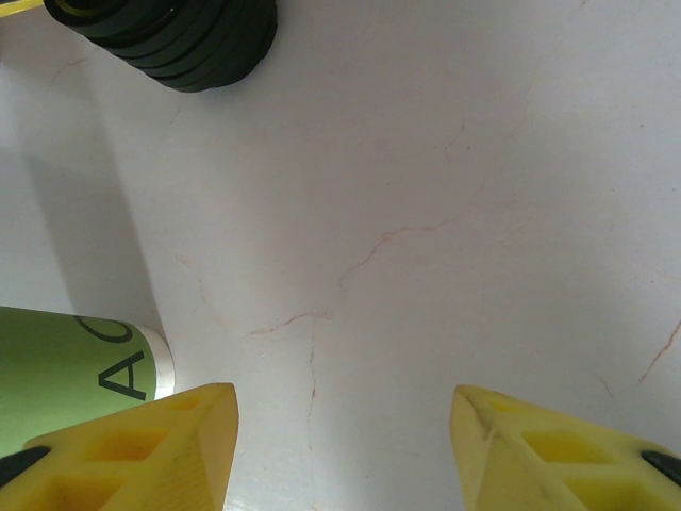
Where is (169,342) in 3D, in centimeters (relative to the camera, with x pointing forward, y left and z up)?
(23.0, 9.3, -4.8)

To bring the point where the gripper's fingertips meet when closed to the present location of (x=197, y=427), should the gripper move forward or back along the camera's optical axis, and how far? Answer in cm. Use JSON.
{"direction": "back", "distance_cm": 2.2}

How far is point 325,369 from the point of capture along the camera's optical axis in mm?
183

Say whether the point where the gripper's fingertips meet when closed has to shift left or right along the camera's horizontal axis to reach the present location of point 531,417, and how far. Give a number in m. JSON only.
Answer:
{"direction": "right", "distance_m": 0.033}

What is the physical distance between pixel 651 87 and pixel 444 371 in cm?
12.3

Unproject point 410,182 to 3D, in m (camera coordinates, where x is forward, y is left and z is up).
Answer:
(0.178, -0.031, 0.031)

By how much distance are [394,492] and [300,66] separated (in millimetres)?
202

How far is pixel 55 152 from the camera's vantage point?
31.6 centimetres

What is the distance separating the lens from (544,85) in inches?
6.25

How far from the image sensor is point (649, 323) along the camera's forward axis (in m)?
0.133

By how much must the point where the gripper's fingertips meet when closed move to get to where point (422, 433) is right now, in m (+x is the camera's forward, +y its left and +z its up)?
(0.066, -0.031, -0.035)

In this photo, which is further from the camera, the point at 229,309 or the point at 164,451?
the point at 229,309

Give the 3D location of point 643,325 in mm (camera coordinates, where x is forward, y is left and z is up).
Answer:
(133, -98, -22)

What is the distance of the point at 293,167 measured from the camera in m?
0.208

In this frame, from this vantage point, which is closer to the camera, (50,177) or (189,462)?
(189,462)

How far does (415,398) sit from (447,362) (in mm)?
19

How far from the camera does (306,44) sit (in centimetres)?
21.7

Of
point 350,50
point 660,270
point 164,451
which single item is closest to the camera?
point 164,451

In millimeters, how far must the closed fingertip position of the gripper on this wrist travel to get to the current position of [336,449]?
94

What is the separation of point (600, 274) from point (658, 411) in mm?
45

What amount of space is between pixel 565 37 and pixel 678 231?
0.083 metres

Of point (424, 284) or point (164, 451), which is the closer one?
point (164, 451)

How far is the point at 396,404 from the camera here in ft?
0.546

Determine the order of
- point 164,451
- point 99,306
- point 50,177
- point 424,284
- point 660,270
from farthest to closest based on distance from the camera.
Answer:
point 50,177
point 99,306
point 424,284
point 660,270
point 164,451

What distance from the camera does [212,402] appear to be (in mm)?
80

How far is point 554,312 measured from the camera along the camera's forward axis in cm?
14.5

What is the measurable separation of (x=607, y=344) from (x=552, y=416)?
0.261 ft
